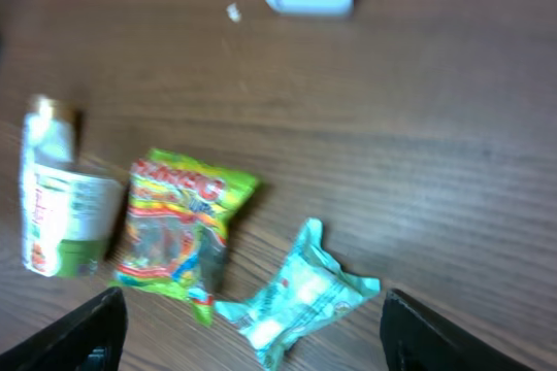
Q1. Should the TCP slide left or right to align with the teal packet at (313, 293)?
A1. right

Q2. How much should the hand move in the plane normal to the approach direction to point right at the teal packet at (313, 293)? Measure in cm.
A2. right 4.4 centimetres / down 10.1 centimetres

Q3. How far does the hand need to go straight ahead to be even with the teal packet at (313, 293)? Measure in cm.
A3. 11.6 centimetres

